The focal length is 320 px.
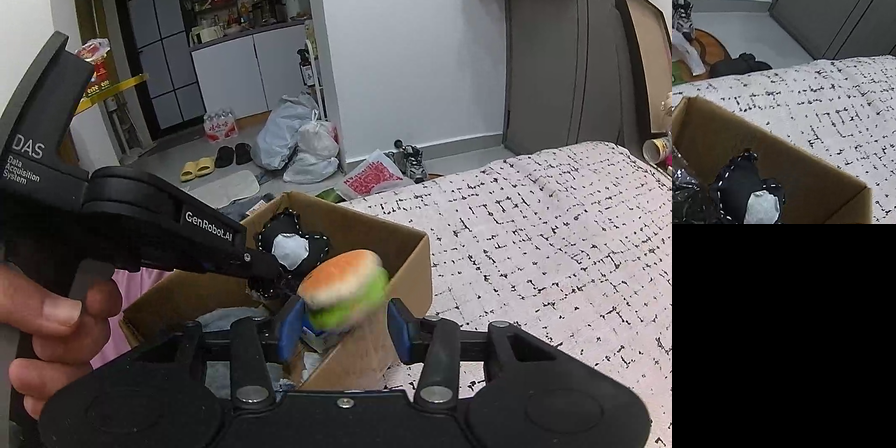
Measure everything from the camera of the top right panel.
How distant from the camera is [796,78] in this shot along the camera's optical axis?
447mm

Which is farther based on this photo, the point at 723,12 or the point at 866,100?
the point at 723,12

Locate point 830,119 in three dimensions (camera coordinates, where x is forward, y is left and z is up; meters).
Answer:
(0.426, -0.063, -0.009)

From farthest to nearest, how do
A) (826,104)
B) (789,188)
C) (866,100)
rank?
(866,100) > (826,104) > (789,188)

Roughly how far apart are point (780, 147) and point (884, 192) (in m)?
0.215

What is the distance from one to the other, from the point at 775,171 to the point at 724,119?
0.185ft

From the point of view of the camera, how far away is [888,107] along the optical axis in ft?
1.720

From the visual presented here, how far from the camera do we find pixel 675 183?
7.72 inches

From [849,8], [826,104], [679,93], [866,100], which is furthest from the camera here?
[849,8]

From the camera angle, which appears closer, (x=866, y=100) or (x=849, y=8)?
(x=866, y=100)

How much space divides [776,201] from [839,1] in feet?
4.647

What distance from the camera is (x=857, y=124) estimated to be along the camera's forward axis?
449 millimetres

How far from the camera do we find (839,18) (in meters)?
1.452

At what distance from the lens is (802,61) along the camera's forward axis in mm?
1507

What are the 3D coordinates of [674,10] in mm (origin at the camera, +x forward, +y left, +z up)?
(1140, 414, 413)

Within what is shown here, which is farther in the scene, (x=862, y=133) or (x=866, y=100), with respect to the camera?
(x=866, y=100)

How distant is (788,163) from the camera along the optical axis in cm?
22.9

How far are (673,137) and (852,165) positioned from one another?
9.73 inches

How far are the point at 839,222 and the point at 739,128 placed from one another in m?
0.108

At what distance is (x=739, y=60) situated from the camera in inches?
44.93

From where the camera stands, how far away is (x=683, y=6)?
116.3cm

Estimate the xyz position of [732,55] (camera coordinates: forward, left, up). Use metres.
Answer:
(1.286, 0.209, 0.239)

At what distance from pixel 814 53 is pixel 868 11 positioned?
37.4cm
